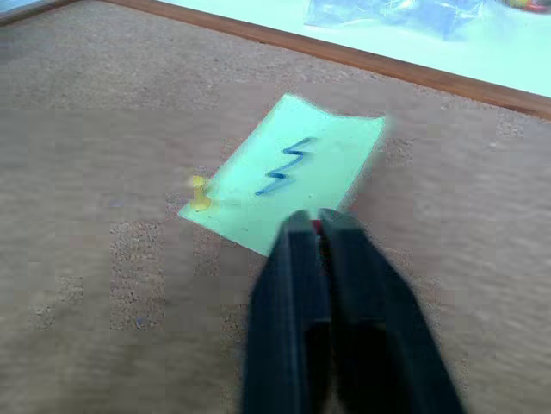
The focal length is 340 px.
The green note at (287, 172) is at a depth of 5.8 in.
The distance from the camera to the yellow pushpin at (201, 194) comes out to 5.2 in.
Of pixel (386, 60) and pixel (339, 140), the one sitting further away is pixel (386, 60).
From the yellow pushpin at (201, 194) to the green note at (287, 172) it is 1.5 in.
